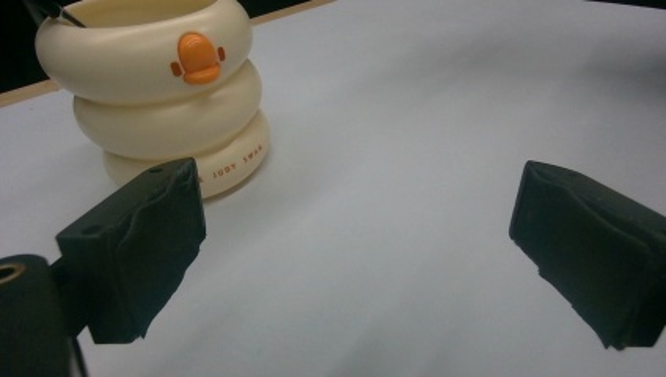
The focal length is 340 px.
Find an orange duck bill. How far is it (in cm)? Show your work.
Position in the image: (195, 58)
Opposite edges: (179, 62), (216, 53)
Size in pixels = sqrt((216 - 179)^2 + (62 - 53)^2) = 38 px
True size: about 1.7 cm
Distance = focal length * true size / size in pixels = 340 * 1.7 / 38 = 15.2 cm
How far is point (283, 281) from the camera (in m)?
0.162
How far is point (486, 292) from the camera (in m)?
0.154
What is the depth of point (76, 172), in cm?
23.4
